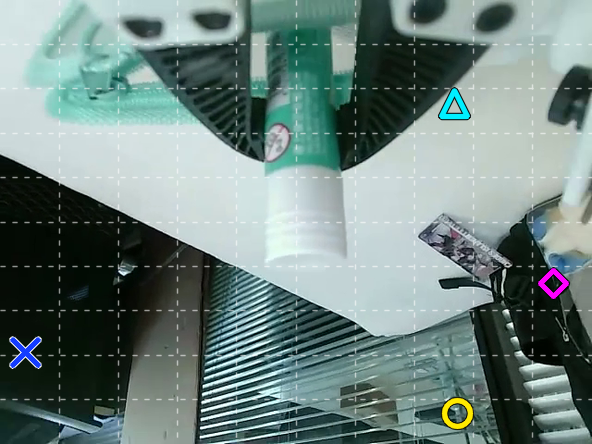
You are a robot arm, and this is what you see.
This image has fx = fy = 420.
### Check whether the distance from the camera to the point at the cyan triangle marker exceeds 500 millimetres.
No.

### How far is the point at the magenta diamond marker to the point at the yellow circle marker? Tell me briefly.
351 millimetres or so.

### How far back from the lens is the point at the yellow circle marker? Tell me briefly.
That's 680 millimetres.

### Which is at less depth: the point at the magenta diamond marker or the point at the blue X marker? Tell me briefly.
Pretty sure it's the point at the magenta diamond marker.

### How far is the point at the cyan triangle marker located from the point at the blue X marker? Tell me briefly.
It comes to 591 millimetres.

